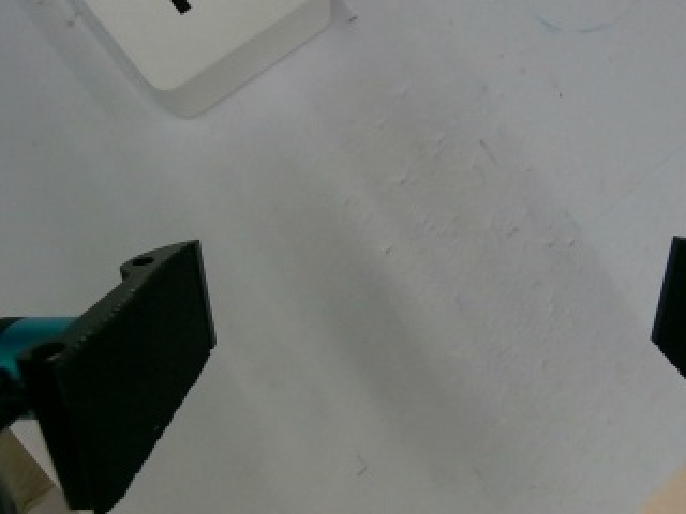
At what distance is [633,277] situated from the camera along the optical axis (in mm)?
216

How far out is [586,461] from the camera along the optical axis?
21.0cm

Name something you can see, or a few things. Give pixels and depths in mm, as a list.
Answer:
- strip [202,48]: 186 mm

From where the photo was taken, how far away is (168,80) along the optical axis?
0.185 meters

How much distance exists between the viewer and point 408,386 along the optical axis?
0.209 meters

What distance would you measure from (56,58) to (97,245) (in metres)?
0.084

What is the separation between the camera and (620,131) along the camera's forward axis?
0.220 m

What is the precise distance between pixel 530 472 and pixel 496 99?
0.177 m

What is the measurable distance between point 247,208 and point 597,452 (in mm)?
199

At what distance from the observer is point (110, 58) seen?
214 millimetres

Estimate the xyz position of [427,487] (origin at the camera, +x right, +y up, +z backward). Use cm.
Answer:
(3.8, -10.4, -20.7)

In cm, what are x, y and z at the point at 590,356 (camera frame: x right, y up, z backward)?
(11.9, -4.8, -21.3)

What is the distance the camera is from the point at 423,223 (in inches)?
8.42

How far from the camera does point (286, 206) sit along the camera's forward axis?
0.212m

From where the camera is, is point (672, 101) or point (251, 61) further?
point (672, 101)

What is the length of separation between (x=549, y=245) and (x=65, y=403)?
206mm
